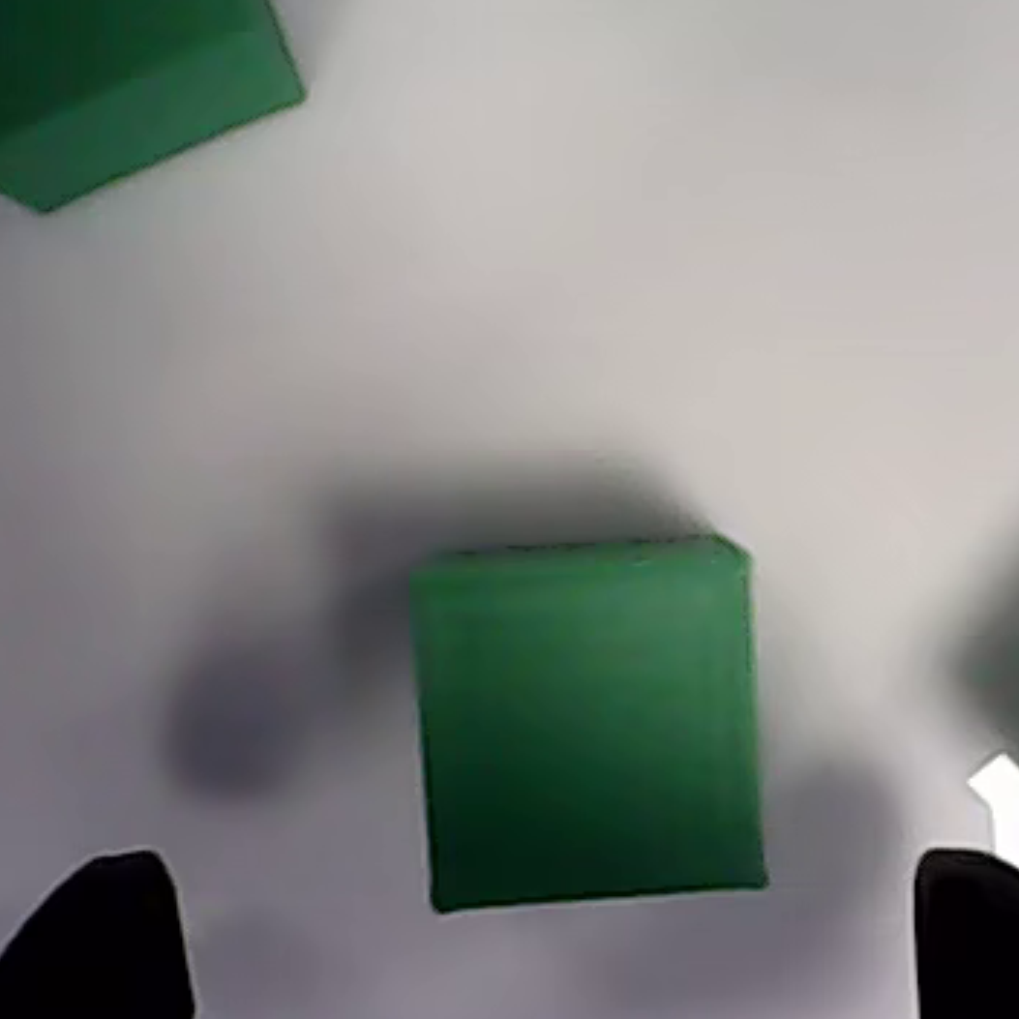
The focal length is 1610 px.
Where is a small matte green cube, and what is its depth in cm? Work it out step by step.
Pixel: (584, 674)
Edge pixels: (421, 734), (757, 712)
Apparent size = √((757 − 421)² + (734 − 712)²) = 337 px
Actual size ≈ 2.1 cm
Distance from the camera = focal length × actual size / apparent size = 1610 × 2.1 / 337 = 10.0 cm
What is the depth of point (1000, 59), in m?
0.119
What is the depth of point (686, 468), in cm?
11.8
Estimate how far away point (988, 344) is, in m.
0.120
